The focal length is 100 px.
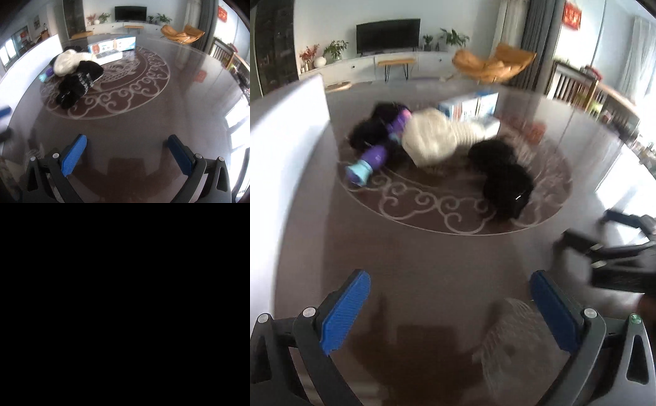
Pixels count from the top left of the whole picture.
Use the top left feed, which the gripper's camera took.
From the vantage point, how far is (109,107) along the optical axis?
0.143 m

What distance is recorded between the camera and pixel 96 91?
0.162 metres

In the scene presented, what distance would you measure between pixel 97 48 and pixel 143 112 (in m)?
0.220

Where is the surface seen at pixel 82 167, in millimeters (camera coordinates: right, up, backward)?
(-53, -73, -94)

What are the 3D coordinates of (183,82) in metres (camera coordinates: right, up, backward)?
(0.129, 0.056, -0.182)

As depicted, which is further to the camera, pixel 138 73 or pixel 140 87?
pixel 138 73

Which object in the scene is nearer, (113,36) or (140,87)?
(140,87)

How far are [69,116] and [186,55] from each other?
0.431 metres

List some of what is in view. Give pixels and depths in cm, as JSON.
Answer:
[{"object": "table", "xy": [140, 118], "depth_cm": 13.4}]

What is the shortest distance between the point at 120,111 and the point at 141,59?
17.2 centimetres

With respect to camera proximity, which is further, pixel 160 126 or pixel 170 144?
pixel 160 126

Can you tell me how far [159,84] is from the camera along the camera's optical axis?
174 millimetres

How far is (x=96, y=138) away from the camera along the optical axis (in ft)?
0.383

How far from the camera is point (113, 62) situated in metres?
0.225

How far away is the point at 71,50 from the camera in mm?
165

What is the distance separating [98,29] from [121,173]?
3.338 metres

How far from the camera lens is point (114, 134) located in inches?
4.75

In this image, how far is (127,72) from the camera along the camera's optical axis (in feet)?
0.635
